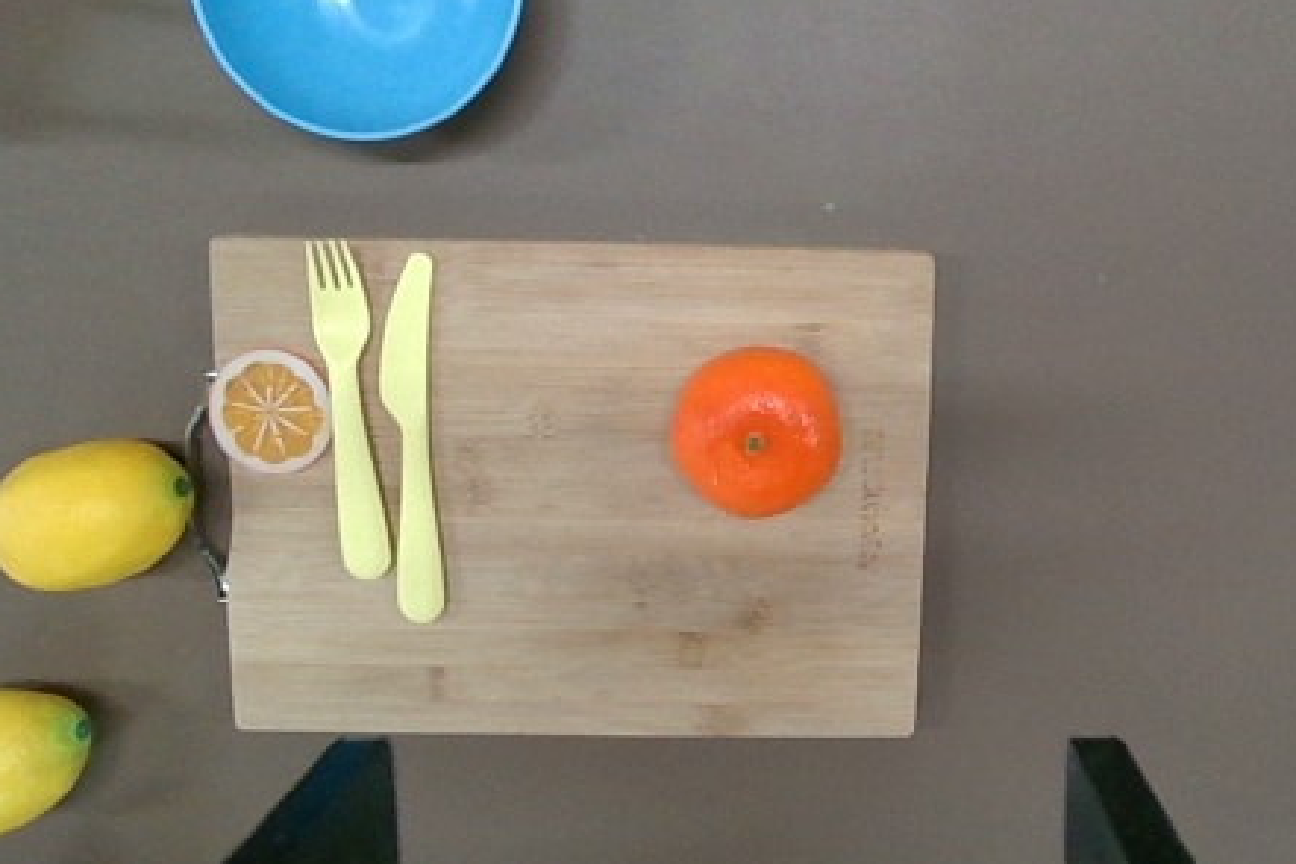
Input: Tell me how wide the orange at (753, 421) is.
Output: 7.3 centimeters
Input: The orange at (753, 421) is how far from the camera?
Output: 47.4 centimeters
